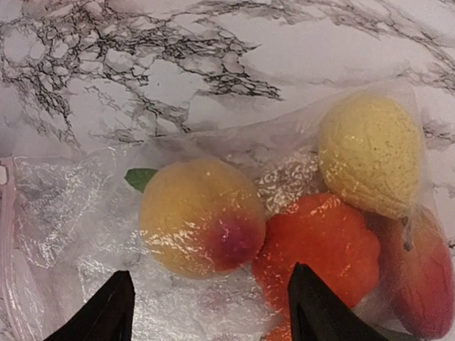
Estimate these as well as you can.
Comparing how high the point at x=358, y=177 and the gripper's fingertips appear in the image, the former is higher.
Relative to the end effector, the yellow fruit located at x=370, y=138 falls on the right.
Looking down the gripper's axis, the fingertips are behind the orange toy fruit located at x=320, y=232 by 4.7 centimetres.
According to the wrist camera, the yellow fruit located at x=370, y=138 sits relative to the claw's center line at 2.6 centimetres up.
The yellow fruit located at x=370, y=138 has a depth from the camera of 13.9 centimetres.
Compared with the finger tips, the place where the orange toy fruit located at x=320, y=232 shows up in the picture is higher.
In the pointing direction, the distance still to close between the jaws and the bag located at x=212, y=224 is 4.7 centimetres.
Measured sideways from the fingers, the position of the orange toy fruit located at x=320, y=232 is 6.3 centimetres to the right.
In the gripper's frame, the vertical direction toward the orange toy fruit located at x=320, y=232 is down.
